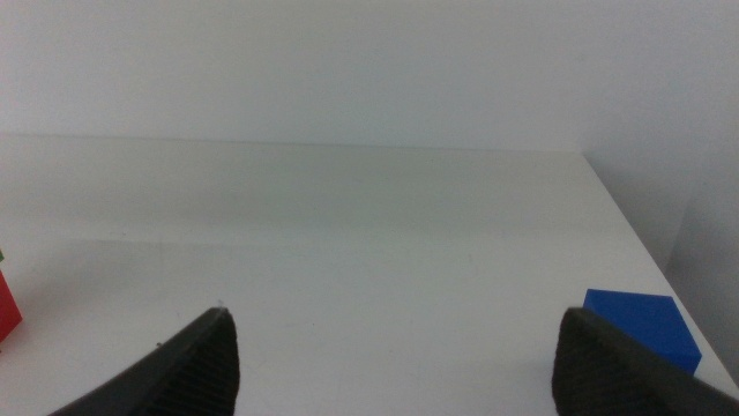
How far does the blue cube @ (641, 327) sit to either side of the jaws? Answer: Something like 0.138 metres right.
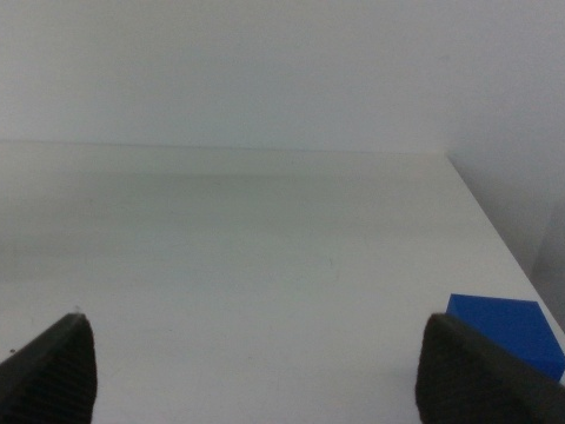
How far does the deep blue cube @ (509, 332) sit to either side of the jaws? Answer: Something like 0.140 metres right.
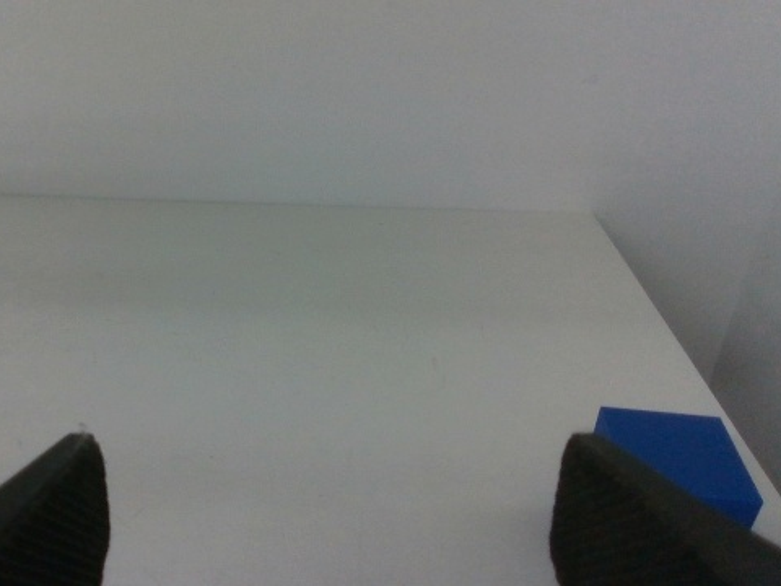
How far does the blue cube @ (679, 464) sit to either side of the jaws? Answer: Something like 0.139 metres right.
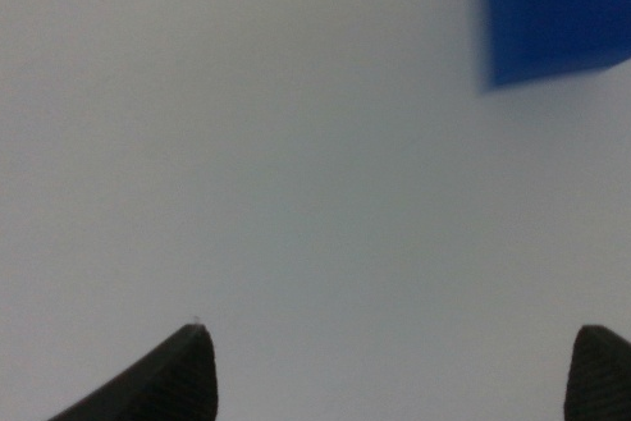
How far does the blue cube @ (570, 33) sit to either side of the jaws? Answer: Something like 0.061 metres right.
